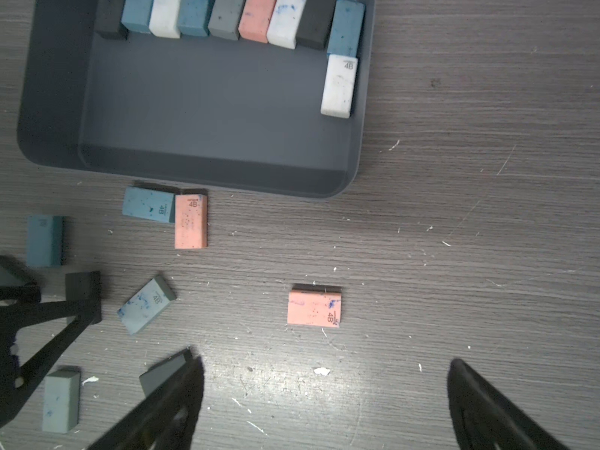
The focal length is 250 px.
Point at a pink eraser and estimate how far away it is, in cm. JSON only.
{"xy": [191, 205], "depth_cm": 21.8}
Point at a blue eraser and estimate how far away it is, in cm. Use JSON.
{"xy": [146, 203], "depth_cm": 22.1}
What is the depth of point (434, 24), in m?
0.218
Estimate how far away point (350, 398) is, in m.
0.212
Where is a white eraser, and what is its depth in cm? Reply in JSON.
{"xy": [341, 75], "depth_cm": 21.0}
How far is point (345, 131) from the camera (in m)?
0.218
